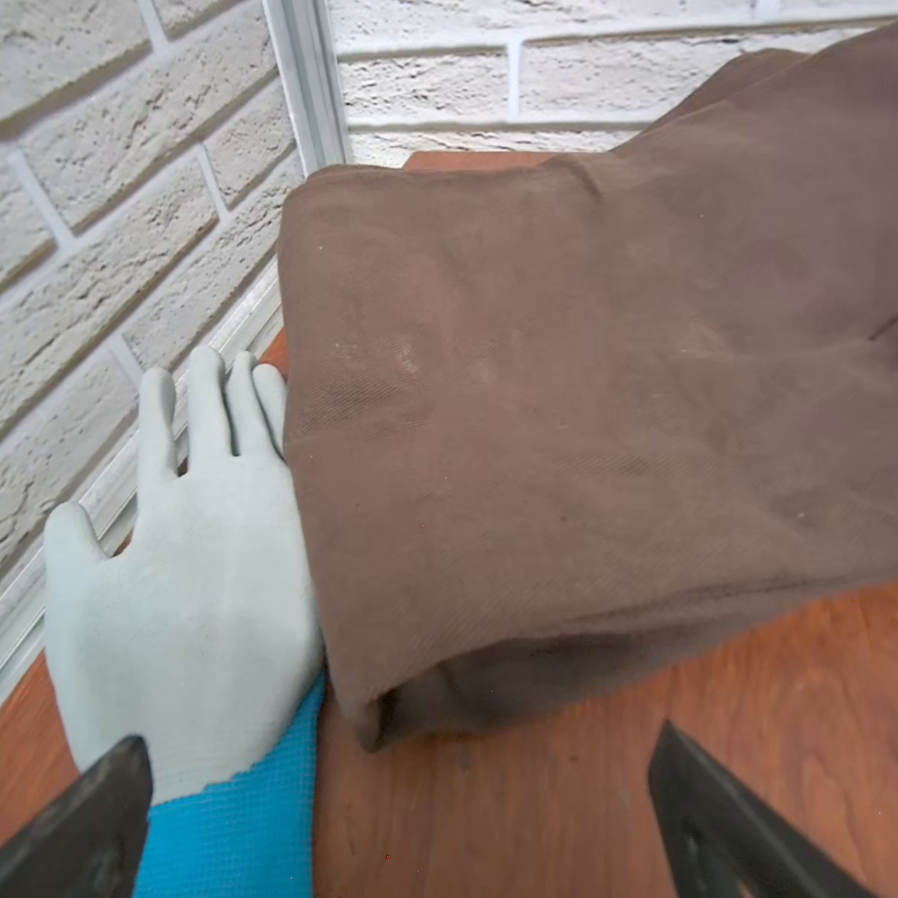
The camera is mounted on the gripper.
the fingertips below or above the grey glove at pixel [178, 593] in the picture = below
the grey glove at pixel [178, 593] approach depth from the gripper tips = 7.0 centimeters
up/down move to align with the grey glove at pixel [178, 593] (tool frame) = 2.5 centimeters down
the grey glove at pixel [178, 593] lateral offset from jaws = 7.6 centimeters to the left
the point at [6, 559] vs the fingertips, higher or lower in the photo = higher
